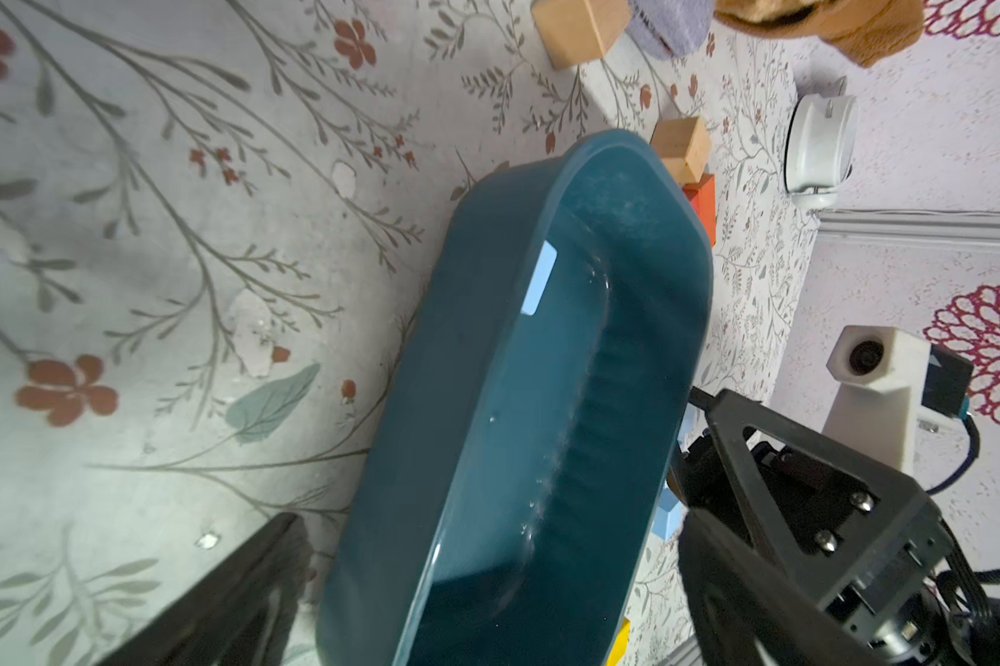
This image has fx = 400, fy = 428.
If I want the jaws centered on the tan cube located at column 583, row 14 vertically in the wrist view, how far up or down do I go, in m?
up: 0.116 m

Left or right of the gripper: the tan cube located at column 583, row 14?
right

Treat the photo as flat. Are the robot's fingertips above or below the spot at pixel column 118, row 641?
above

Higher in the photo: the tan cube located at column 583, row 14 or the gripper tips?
the tan cube located at column 583, row 14

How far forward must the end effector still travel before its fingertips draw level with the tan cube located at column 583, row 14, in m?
0.146 m

